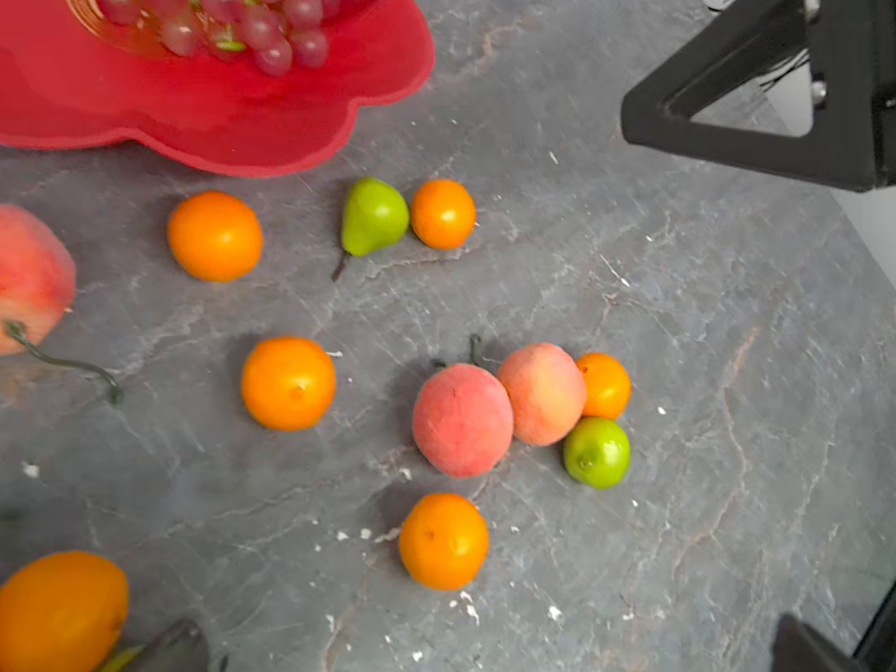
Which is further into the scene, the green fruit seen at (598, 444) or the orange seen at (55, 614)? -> green fruit
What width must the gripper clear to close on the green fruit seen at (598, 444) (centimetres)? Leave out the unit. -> 3.0
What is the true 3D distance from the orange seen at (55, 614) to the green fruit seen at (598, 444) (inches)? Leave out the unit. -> 7.8
